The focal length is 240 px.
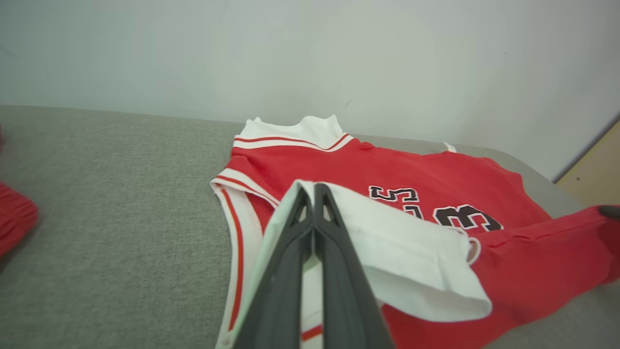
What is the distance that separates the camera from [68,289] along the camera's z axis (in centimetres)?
11.2

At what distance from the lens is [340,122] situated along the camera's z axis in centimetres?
54.4

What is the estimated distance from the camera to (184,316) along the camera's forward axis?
118 millimetres

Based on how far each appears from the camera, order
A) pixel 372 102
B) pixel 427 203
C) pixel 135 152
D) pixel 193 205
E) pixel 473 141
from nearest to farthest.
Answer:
pixel 193 205 < pixel 135 152 < pixel 427 203 < pixel 372 102 < pixel 473 141

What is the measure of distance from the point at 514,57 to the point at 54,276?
2.897 feet

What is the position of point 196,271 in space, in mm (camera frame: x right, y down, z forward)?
(-66, 61, 137)

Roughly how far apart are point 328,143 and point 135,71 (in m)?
0.33

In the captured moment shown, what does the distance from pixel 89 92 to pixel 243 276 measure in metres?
0.42

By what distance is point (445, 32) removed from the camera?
490mm

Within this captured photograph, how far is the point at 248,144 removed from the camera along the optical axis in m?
0.24

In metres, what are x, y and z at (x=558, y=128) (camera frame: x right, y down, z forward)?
(0.958, -0.151, 0.858)

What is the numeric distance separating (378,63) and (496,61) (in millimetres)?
345

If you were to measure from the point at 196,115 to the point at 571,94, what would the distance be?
3.817ft

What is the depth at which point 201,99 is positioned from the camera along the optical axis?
0.42 m

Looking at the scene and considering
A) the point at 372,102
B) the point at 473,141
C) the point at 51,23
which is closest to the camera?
the point at 51,23

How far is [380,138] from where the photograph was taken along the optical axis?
42.9 cm

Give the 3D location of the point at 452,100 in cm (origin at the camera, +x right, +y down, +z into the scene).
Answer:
(37.4, -17.5, 60.9)

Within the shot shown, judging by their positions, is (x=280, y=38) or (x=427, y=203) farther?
(x=280, y=38)

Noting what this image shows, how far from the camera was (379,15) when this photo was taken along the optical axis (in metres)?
0.43

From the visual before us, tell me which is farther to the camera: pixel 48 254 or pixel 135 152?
pixel 135 152

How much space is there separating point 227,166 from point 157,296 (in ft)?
0.36

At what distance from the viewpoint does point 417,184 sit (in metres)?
0.27

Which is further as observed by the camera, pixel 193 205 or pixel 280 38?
pixel 280 38
